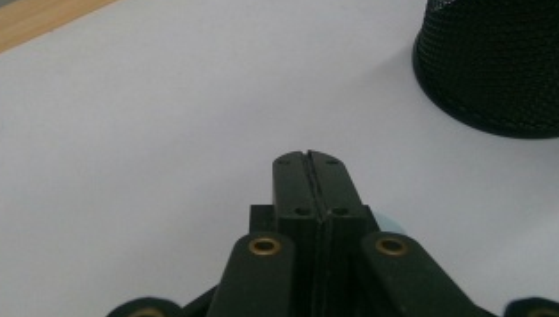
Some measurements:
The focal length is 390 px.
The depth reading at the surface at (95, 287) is 144 mm.
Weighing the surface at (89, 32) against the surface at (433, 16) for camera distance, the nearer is the surface at (433, 16).
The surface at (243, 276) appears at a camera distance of 60 mm.
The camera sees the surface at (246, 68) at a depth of 194 mm.
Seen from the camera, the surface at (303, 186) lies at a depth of 83 mm.
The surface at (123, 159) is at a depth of 175 mm.
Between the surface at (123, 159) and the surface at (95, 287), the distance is 58 mm.
